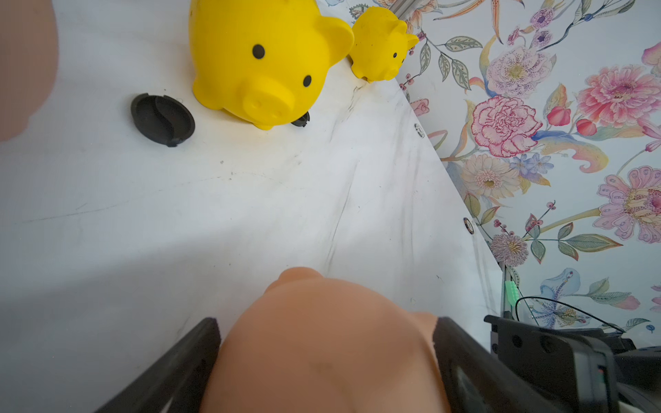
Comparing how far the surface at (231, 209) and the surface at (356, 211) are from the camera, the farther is the surface at (356, 211).
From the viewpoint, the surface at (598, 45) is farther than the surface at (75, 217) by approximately 36.7 centimetres.
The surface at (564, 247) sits 57.1 centimetres from the camera.
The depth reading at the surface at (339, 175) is 27.6 centimetres.
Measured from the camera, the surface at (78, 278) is 10.4 centimetres away.
